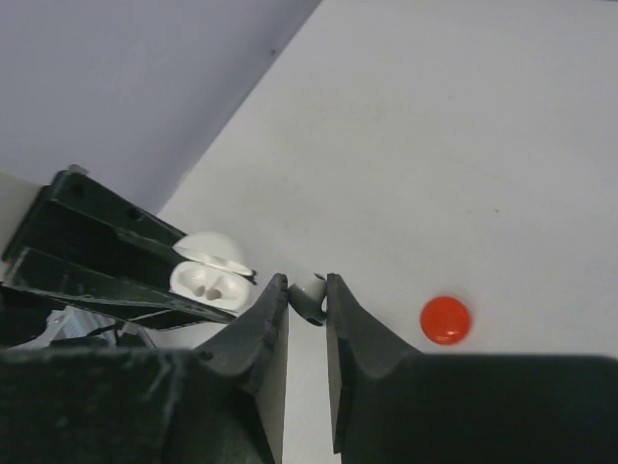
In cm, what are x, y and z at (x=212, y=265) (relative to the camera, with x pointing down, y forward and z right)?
(1.9, 22.6, -5.5)

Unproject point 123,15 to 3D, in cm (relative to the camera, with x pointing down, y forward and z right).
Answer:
(-33.1, 59.9, -28.4)

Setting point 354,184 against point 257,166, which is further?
point 257,166

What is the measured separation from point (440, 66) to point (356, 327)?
536 mm

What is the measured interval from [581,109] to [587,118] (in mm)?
14

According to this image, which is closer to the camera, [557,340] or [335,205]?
[557,340]

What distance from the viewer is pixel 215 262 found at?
22.4cm

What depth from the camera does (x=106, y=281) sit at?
22.4 cm

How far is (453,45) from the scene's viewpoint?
1.769 ft

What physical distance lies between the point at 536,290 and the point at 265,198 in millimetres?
376

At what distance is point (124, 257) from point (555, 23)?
552 mm

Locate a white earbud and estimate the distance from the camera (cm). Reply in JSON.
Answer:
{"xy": [310, 289], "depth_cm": 13.9}

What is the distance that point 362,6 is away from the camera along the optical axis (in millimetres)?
661

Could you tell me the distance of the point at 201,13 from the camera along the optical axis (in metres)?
0.674

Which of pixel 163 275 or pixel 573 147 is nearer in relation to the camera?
pixel 163 275

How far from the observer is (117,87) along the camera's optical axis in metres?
0.643

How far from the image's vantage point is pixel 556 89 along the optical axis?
446mm

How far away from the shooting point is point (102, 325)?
2.069 ft
